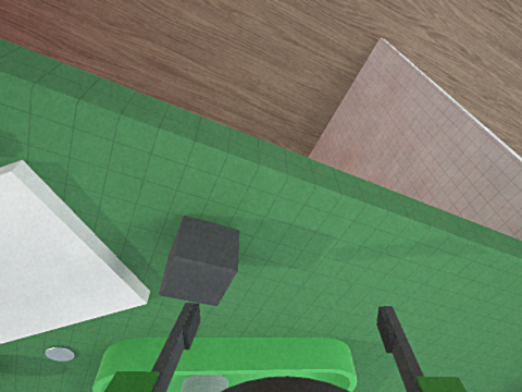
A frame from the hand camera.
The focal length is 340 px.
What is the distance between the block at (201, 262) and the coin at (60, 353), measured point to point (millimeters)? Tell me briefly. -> Roughly 172 millimetres.
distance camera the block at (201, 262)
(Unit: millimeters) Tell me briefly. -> Close to 164 millimetres.
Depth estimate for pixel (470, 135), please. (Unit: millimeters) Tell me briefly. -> Around 558 millimetres.
